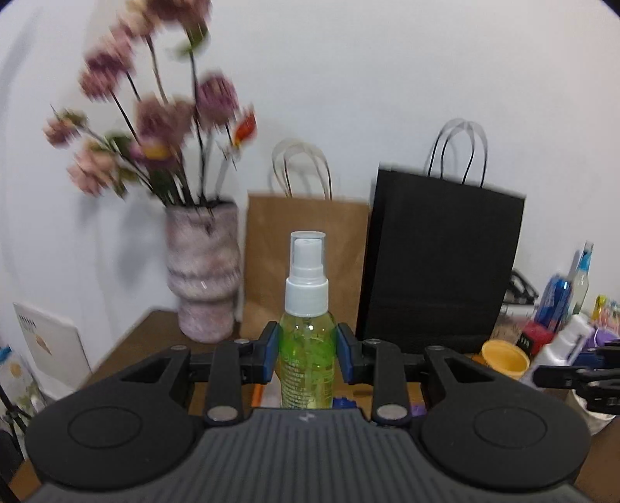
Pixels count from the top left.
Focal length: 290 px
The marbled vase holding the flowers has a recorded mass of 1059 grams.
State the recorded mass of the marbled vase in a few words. 1059 grams
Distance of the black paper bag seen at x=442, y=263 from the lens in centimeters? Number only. 42.4
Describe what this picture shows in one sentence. A black gripper holds a clear spray bottle of green liquid in front of a table with a vase of flowers, a brown paper bag, a black paper bag and assorted bottles and small items.
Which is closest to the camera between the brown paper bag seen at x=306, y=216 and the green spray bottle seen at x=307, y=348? green spray bottle
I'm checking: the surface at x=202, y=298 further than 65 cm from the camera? no
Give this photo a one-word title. Grasp
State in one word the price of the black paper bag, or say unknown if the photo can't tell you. Unknown
